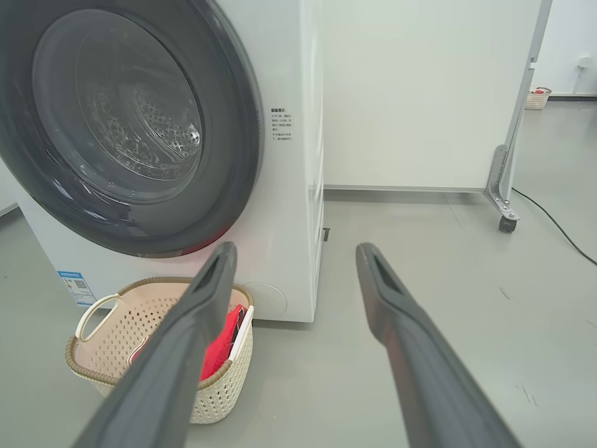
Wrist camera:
Is it the surface at (319, 333) or the surface at (138, 132) that's farther from the camera?
surface at (319, 333)
Is it the surface at (454, 261) or the surface at (243, 129) that's farther from the camera?
surface at (454, 261)
Is it the surface at (510, 257) or the surface at (581, 214) that's farther from the camera?
surface at (581, 214)
Say the depth of the surface at (420, 177). Use inches. Number only.
41.0
Report the point-to-point distance between the surface at (243, 129) and the surface at (319, 333). Use inches. Number only.
17.1
how far away is the surface at (581, 214) from the surface at (138, 132)
Use inches. Number only.
50.6
What distance is there between the surface at (454, 261) and the surface at (510, 257) in inches? Number only.
5.8
